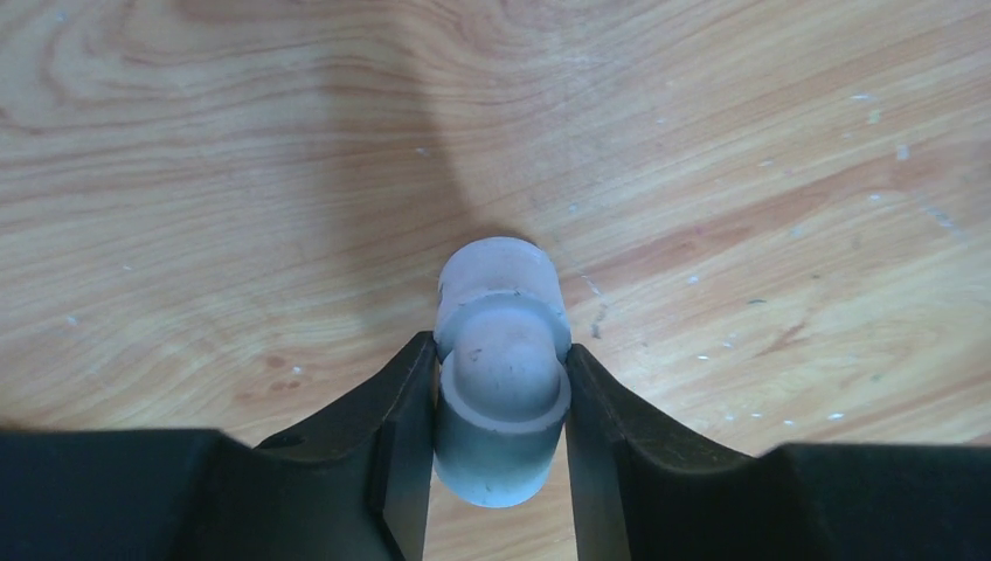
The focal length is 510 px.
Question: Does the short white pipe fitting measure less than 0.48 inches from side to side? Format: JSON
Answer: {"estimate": false}

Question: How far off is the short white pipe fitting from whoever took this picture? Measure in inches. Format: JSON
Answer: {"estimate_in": 4.8}

